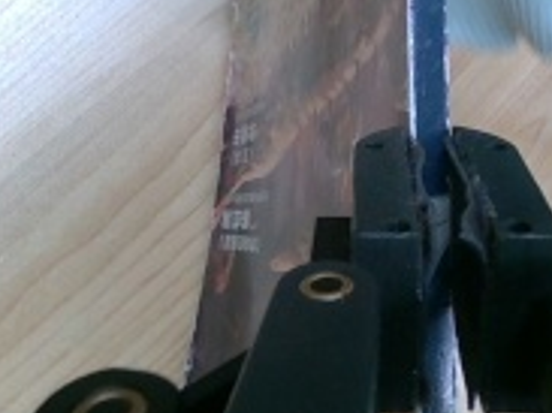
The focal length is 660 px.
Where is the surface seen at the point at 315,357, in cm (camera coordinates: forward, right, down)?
(6.2, 0.4, 1.4)

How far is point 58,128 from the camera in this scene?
278 millimetres

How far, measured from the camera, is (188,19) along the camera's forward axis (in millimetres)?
292

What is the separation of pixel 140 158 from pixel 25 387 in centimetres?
9.7

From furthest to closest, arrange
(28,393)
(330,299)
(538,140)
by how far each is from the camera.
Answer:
(538,140) → (28,393) → (330,299)

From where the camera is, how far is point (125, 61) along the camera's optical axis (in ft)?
0.94

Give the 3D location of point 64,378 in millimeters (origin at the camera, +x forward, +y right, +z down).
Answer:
(271, -79, 65)

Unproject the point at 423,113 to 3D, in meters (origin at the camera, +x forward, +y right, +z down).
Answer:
(0.098, 0.023, -0.014)

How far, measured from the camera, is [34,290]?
271 mm

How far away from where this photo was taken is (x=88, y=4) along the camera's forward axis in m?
0.28

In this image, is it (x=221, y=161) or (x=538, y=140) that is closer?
(x=221, y=161)

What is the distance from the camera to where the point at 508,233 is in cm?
7.3

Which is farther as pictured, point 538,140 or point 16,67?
point 538,140

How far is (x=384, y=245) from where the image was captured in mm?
78

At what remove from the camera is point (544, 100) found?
0.33m

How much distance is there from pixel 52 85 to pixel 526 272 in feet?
0.80

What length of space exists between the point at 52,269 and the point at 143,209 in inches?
1.60

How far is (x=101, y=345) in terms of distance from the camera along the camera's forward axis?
27.4cm

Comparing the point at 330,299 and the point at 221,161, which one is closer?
the point at 330,299

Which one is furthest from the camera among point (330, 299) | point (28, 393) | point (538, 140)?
point (538, 140)

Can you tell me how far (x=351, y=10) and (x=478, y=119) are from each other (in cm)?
19.1

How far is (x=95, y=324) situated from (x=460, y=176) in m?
0.21
